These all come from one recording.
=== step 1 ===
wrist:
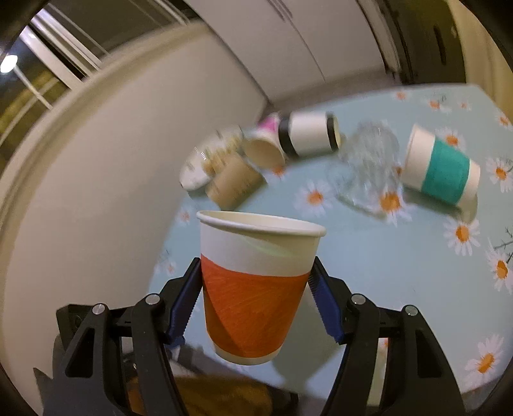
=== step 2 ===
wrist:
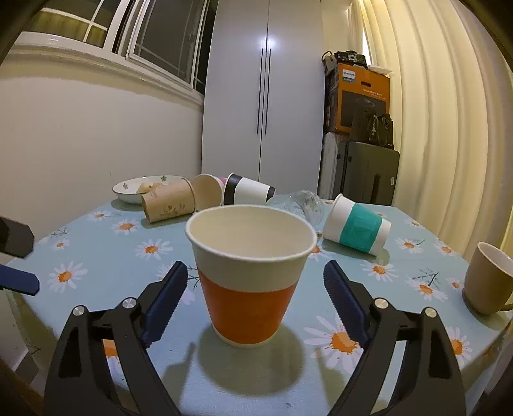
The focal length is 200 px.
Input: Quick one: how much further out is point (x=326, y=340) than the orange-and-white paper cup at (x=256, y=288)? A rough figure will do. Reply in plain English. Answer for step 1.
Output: I'd say 7 centimeters.
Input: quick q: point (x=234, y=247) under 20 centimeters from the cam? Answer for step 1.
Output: yes
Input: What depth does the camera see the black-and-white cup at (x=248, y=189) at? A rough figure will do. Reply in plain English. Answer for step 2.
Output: Maybe 36 centimeters.
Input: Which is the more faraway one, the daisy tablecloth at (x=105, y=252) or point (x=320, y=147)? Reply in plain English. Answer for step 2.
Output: It's point (x=320, y=147).
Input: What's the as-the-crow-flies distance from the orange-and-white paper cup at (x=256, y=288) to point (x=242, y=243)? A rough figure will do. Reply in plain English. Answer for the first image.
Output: I'd say 2 centimeters.
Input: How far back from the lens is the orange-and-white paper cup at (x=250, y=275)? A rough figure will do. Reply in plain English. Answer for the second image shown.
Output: Approximately 8 centimeters.
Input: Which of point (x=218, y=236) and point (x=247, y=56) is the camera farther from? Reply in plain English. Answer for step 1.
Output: Point (x=247, y=56) lies farther out.
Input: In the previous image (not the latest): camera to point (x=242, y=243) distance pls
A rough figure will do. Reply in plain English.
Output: It's 8 centimeters away.
